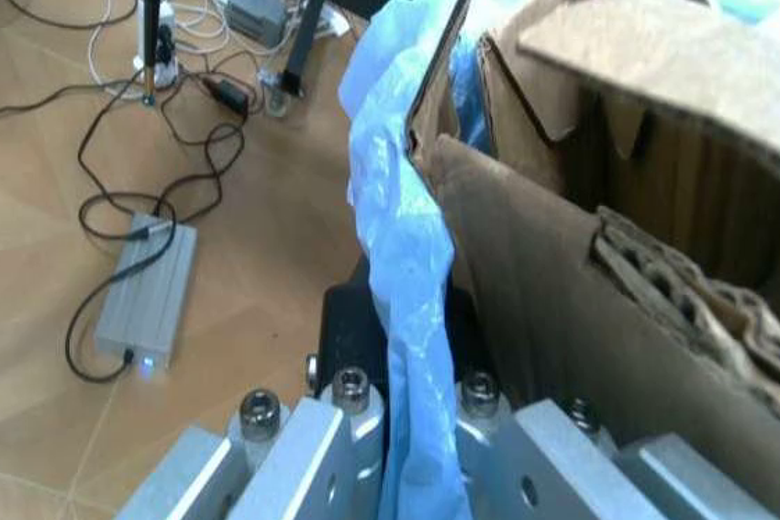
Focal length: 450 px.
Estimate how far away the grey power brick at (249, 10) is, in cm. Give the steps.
Physical span ≈ 19.0 cm
Edges: (228, 0), (284, 28)
Span in the image = √((284 − 228)² + (28 − 0)²) = 63 px
Depth = focal length × physical span / span in the image = 450 × 19.0 / 63 = 135.7 cm
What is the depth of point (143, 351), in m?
0.82
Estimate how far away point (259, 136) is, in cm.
127.4
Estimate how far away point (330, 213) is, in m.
1.23
